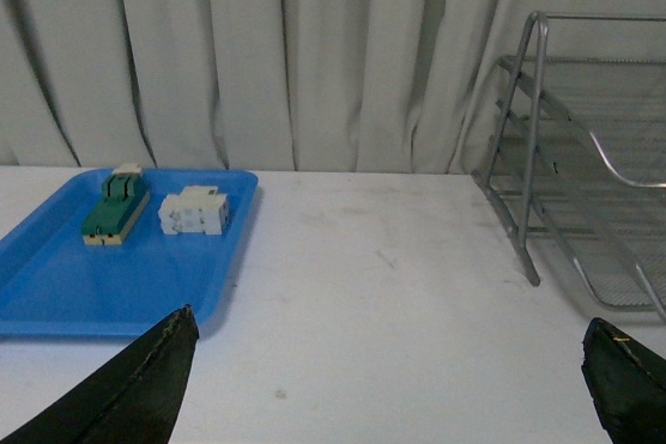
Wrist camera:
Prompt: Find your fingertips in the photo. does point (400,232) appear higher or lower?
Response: Higher.

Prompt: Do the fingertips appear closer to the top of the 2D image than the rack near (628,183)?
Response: No.

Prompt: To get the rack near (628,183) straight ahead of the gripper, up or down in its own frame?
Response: Down.

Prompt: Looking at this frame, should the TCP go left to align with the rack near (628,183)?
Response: No.

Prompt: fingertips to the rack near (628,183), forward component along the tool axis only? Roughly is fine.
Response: Approximately 0.28 m.

